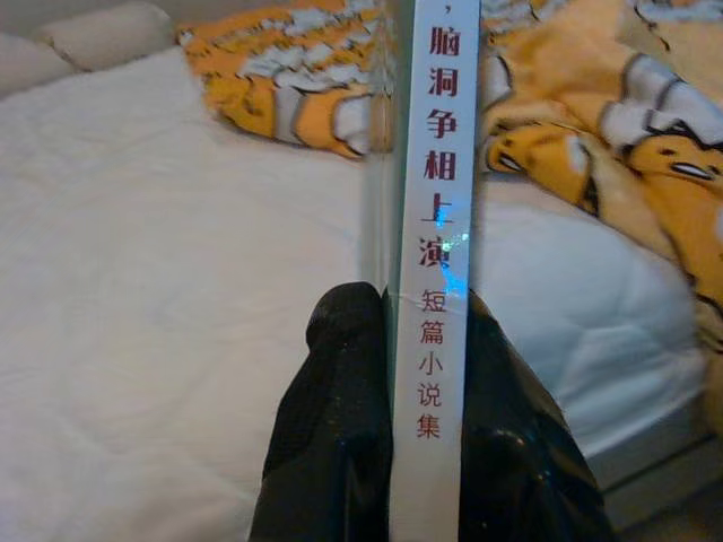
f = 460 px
the point at 337,52 range from camera ... 896 mm.
the point at 156,514 distance from lens ... 345 mm.
the point at 54,52 z distance from camera ... 1090 mm.
depth to the point at 66,429 ... 365 mm.
the point at 356,418/the point at 577,131 farther from lens ... The point at 577,131.
camera range to the point at 613,96 ... 454 mm.
